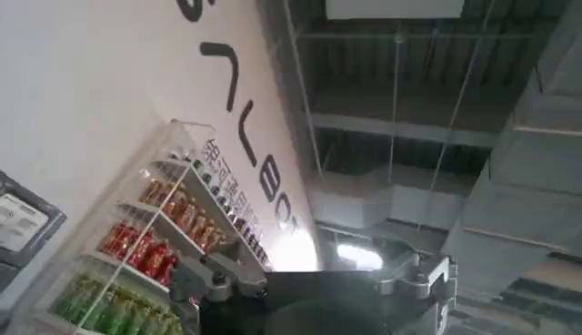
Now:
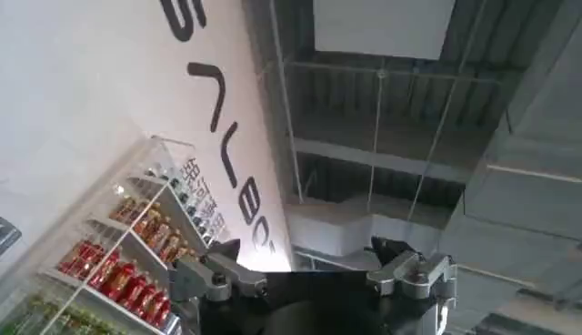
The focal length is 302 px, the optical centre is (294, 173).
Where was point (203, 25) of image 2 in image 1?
[212, 3]
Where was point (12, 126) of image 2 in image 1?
[43, 119]
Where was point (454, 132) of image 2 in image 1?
[477, 95]
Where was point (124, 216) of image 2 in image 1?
[152, 198]
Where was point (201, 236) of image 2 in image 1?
[226, 214]
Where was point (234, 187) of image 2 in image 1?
[254, 165]
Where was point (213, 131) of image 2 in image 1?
[229, 110]
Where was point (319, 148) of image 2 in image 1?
[337, 122]
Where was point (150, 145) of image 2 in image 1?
[171, 128]
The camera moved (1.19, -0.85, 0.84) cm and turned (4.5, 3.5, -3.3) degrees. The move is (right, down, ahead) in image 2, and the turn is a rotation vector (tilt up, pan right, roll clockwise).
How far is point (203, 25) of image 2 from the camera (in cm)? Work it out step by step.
Same point in image 1: (212, 3)
Lens distortion: small
With the camera's turn undone = (212, 3) rotated by (-4.5, -3.5, 3.3) degrees = (205, 26)
Disparity in x = 205 - 203 = 2 px, too small to triangulate
Estimated depth ≈ 242.0 cm
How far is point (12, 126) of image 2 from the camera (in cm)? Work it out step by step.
Same point in image 1: (43, 119)
Lens distortion: small
With the camera's turn undone = (43, 119) rotated by (-4.5, -3.5, 3.3) degrees = (17, 125)
Disparity in x = 17 - 12 = 5 px, too small to triangulate
Estimated depth ≈ 133.9 cm
